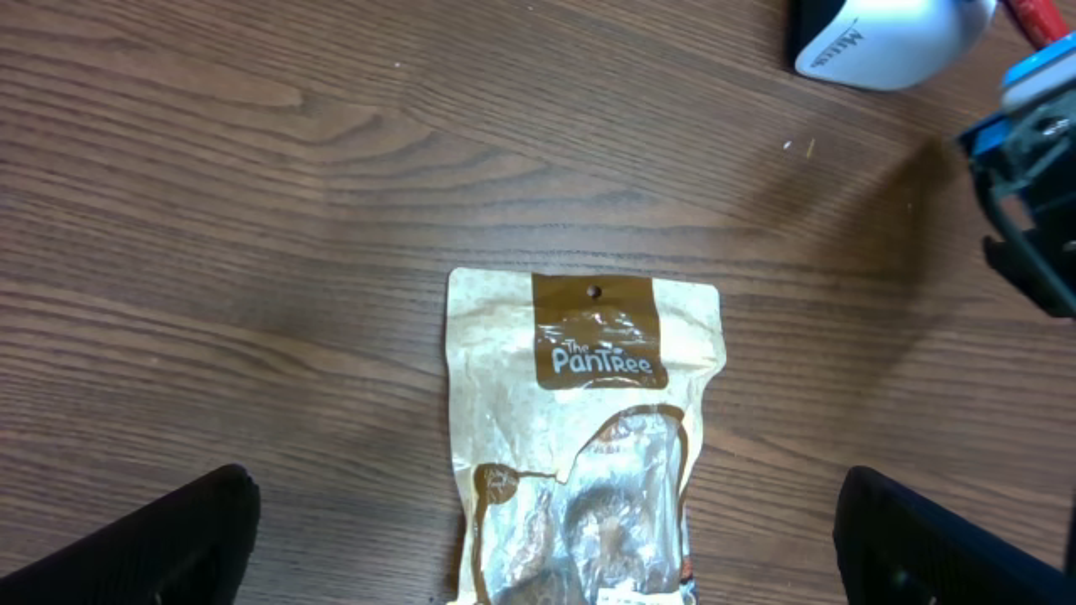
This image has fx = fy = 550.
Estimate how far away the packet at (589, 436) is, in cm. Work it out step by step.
True size: about 14.0 cm
Edge pixels: (451, 436), (700, 436)
Size in the image = 700 - 451 = 249 px
Distance = focal length * true size / size in the image = 550 * 14.0 / 249 = 30.9 cm
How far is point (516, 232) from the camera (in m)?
0.30
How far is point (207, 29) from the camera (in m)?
0.27
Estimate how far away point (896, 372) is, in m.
0.35
